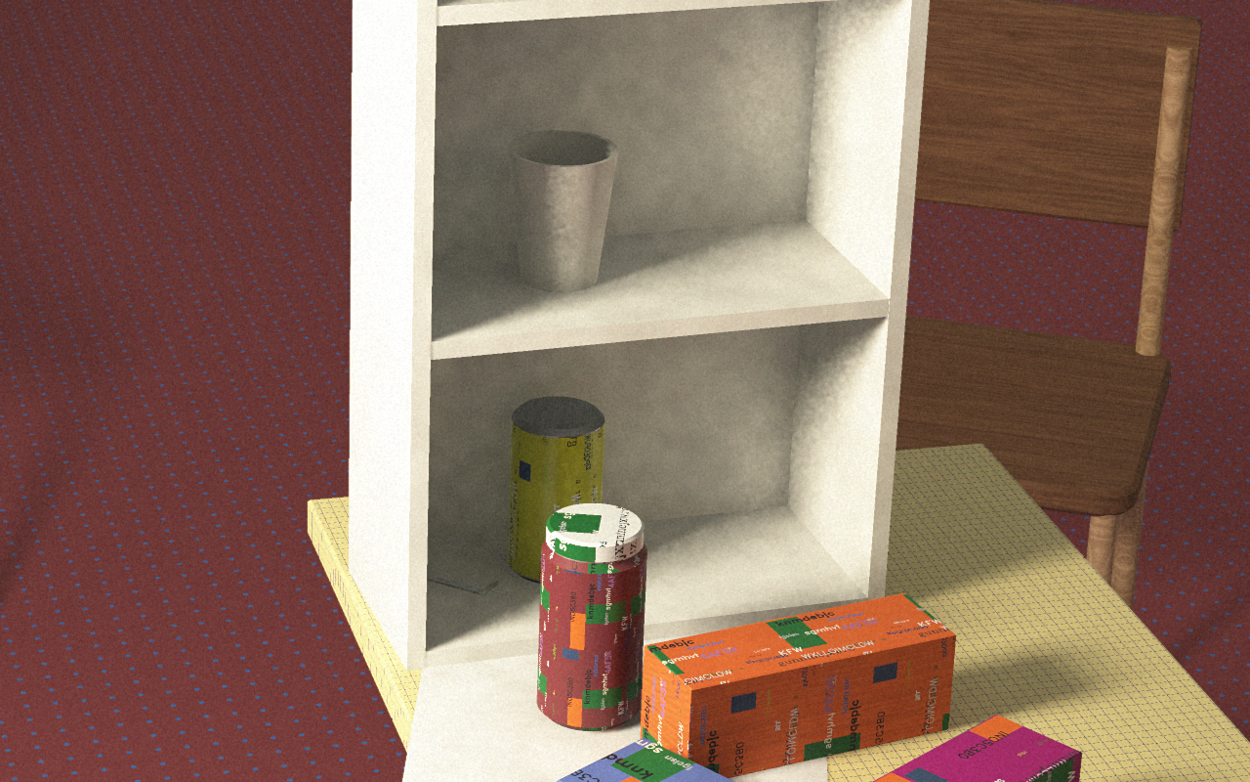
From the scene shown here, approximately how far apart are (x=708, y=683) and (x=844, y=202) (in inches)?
15.96

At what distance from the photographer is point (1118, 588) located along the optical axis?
4.063m

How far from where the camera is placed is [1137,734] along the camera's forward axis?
7.741 feet

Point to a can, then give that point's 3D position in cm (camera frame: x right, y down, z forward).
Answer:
(550, 471), at (-5.3, 5.7, 246.3)

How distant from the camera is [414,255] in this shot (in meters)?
2.282

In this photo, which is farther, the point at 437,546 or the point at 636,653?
the point at 437,546

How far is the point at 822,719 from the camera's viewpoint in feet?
7.546

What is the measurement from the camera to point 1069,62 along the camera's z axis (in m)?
3.850

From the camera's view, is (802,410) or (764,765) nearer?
(764,765)

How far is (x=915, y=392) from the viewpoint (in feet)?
12.543

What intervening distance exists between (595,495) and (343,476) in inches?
86.48

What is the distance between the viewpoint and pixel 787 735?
7.518 ft

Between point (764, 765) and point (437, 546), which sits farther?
point (437, 546)

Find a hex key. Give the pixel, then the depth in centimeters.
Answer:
[463,586], 248.8 centimeters

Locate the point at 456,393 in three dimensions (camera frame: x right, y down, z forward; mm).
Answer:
(-121, 2, 2512)

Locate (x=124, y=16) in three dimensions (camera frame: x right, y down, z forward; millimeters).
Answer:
(-924, -691, 6459)

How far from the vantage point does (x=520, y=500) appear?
248.4cm

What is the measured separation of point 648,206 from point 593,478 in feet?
0.653

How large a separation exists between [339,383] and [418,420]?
262.2 centimetres
